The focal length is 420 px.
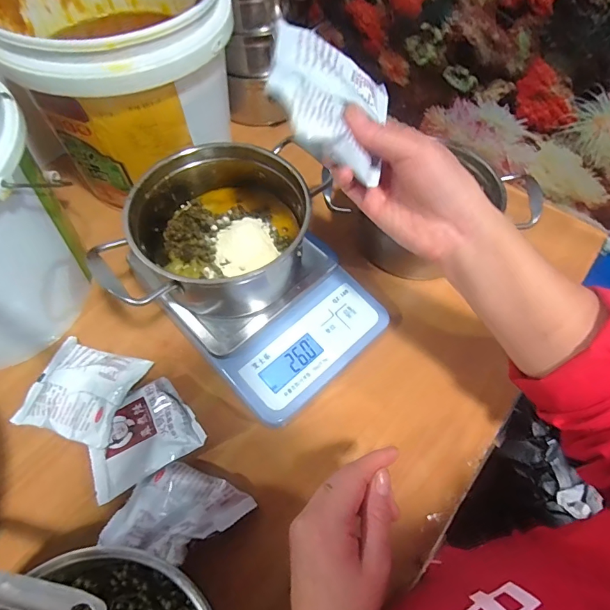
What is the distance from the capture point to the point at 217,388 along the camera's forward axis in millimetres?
385

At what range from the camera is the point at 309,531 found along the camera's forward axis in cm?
25.6

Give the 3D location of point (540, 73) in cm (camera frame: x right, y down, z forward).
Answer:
(23.8, -23.3, 42.5)

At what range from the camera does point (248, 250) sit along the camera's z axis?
0.35 m

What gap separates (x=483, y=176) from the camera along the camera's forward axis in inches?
17.69

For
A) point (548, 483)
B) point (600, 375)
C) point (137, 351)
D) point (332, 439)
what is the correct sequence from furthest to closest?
point (548, 483), point (137, 351), point (332, 439), point (600, 375)

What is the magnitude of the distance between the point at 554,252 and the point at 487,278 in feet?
0.92

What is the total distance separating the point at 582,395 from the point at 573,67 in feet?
1.05

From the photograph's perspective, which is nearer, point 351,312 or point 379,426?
point 379,426

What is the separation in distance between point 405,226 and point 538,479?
347 mm

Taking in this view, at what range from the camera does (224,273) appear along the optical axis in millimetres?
355

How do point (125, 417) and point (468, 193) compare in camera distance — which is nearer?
point (468, 193)

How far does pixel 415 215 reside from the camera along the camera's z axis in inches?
11.26

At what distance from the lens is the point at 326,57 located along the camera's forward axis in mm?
278

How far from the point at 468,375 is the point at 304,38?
1.019 ft

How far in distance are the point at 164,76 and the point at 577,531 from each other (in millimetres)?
443

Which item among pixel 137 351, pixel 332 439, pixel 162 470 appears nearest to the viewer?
pixel 162 470

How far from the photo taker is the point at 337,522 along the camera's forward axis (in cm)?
25.0

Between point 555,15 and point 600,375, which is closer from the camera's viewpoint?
point 600,375

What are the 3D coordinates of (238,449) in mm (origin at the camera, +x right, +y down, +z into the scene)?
(-57, 123, 360)

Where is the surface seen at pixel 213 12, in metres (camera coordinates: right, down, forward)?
(-0.077, -0.248, 0.357)

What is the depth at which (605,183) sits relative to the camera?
0.45 metres

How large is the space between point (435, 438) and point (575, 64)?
0.38 m
